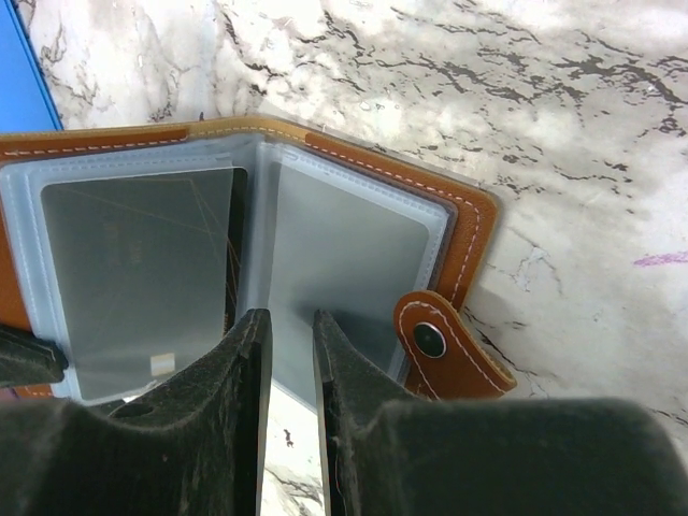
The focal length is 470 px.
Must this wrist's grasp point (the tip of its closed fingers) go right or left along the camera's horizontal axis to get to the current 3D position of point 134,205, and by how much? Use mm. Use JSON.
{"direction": "left", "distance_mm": 40}

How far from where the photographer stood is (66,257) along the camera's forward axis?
0.12 metres

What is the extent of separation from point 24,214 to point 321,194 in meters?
0.08

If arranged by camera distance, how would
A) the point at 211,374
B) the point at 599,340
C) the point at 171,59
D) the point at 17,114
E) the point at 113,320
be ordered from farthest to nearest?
the point at 17,114
the point at 171,59
the point at 113,320
the point at 599,340
the point at 211,374

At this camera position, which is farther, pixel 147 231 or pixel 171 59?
pixel 171 59

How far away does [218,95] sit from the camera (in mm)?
157

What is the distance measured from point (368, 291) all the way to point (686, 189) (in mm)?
78

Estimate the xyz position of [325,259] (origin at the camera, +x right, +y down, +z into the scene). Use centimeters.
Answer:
(-0.6, 0.1, 14.5)

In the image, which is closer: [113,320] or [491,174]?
[491,174]

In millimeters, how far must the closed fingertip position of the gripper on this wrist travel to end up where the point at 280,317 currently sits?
20

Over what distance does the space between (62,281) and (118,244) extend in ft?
0.06

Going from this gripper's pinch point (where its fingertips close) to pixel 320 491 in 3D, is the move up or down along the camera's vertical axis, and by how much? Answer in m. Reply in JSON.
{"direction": "down", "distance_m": 0.082}

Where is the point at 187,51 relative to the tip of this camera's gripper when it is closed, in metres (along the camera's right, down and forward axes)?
(-0.038, -0.092, 0.011)

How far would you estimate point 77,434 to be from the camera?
0.110 feet

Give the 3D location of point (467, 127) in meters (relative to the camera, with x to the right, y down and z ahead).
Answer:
(0.029, -0.031, 0.115)

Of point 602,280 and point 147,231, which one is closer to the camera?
point 602,280

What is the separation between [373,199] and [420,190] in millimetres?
13

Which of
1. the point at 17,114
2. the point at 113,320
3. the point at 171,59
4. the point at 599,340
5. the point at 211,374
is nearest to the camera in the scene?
the point at 211,374

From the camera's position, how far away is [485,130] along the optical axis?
4.44 inches

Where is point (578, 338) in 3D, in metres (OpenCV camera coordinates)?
(0.056, 0.019, 0.116)

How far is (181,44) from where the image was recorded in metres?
0.16

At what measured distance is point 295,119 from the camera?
14.3 centimetres

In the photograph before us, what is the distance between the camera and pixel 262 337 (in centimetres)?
12.2

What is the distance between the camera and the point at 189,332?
159mm

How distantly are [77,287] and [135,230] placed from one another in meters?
0.02

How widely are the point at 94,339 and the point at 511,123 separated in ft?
0.43

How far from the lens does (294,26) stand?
0.434 ft
